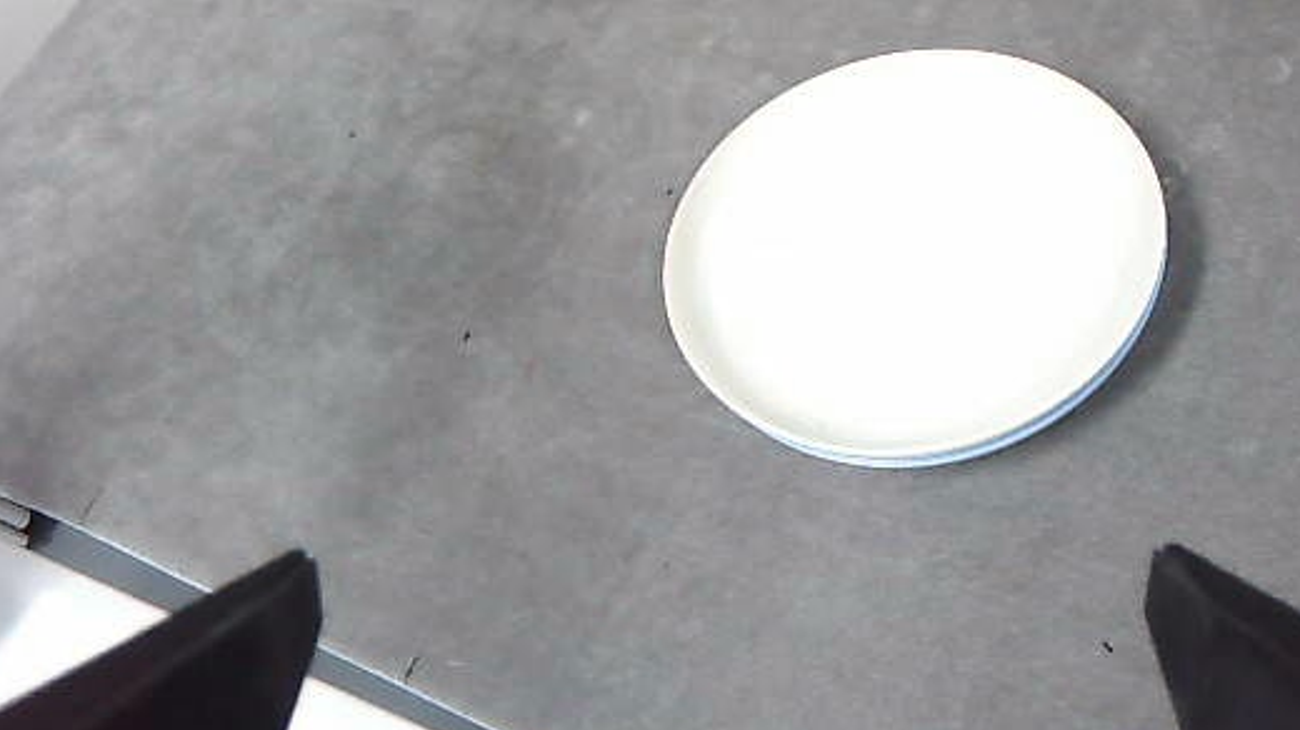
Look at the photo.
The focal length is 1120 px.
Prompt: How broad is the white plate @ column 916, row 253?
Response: From the image, the width of the white plate @ column 916, row 253 is estimated at 21.0cm.

